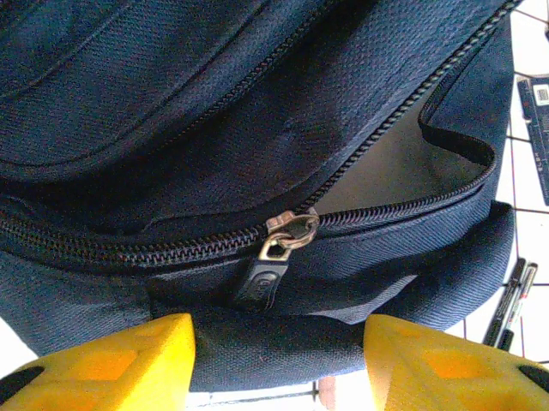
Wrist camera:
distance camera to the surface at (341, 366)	0.105 metres.
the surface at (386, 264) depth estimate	0.126 metres.
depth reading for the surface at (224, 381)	0.098 metres.
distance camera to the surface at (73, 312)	0.099 metres.
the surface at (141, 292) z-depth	0.096 metres.
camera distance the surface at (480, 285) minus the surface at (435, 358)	0.054 metres.
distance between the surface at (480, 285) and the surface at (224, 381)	0.098 metres.
